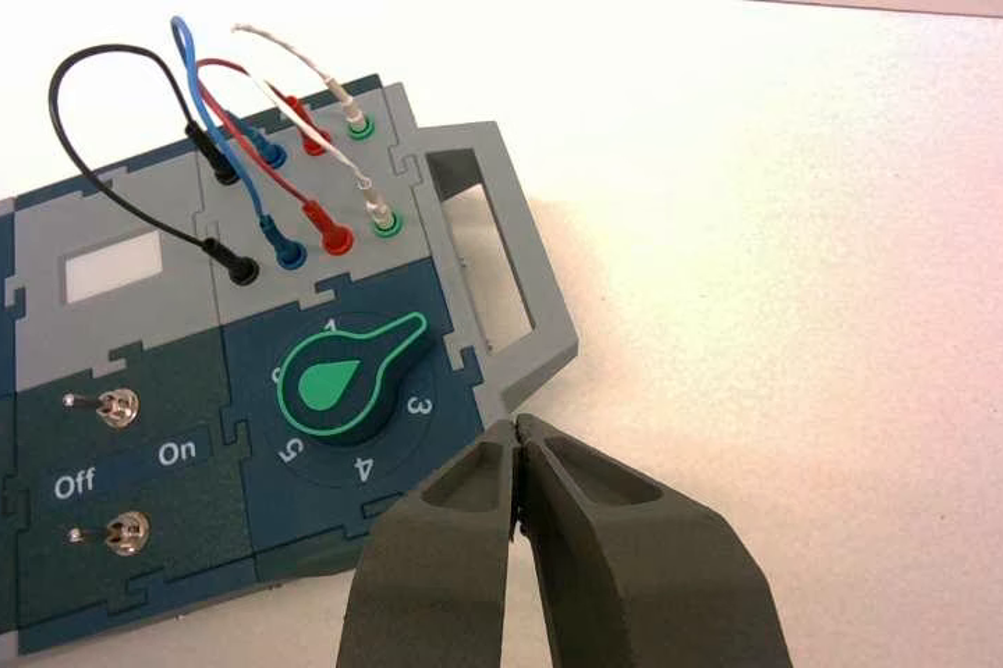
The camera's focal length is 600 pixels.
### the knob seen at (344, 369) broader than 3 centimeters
Yes.

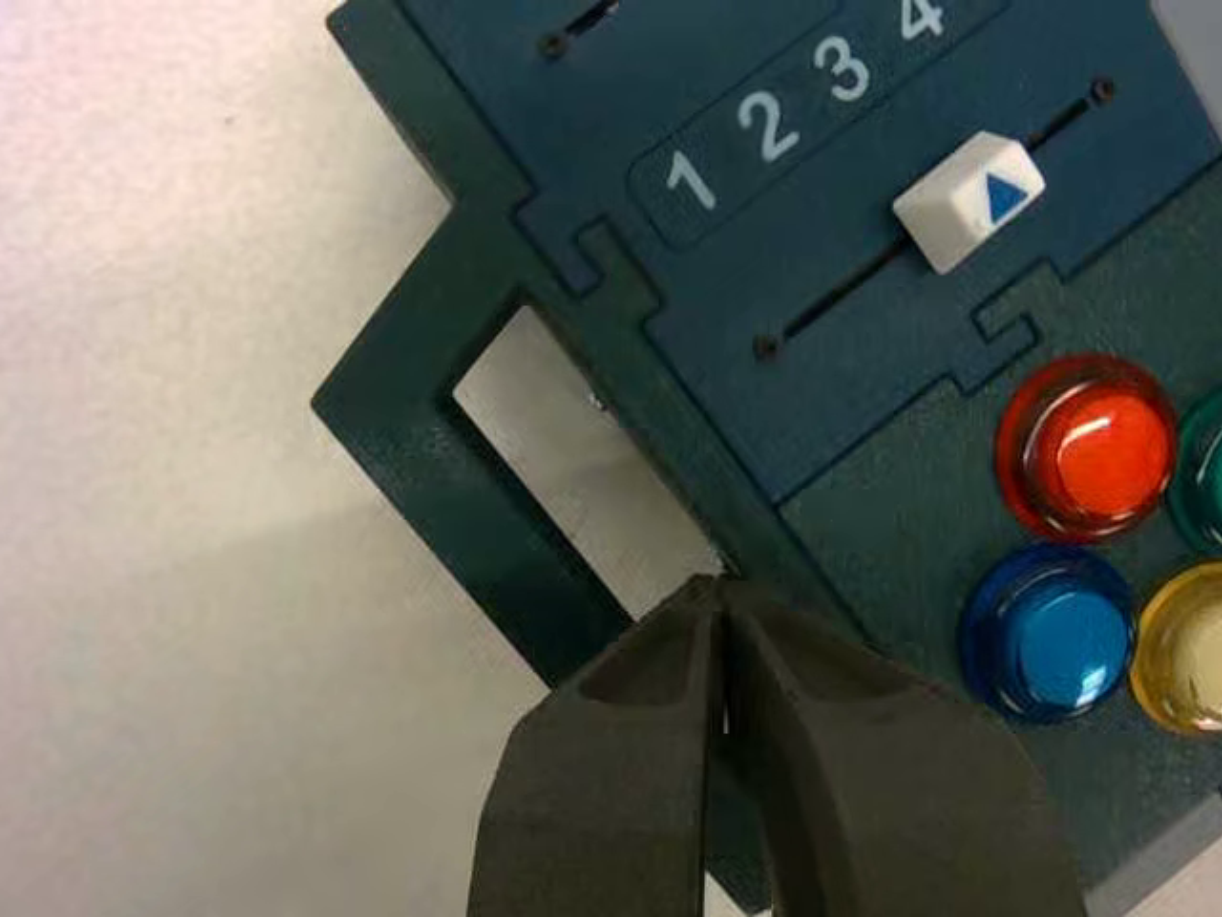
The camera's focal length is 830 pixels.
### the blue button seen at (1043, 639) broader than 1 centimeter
Yes.

